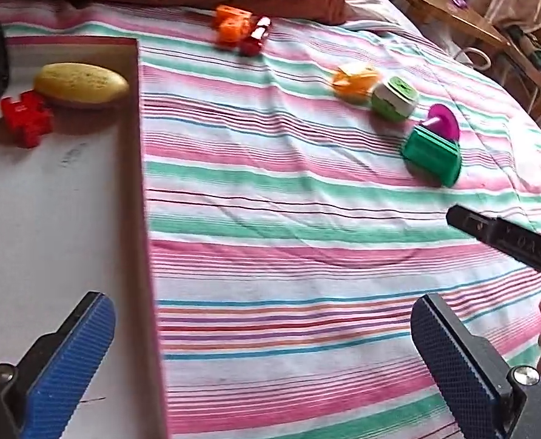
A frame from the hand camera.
The point at column 375, row 54 lies at roughly 0.50 m from the camera.
From where the picture was taken, the point at column 340, row 353 is about 0.21 m away.
The distance between the camera and the point at column 319, row 218 comes out to 0.27 m.
The point at column 74, row 246 sits 0.19 m from the camera.
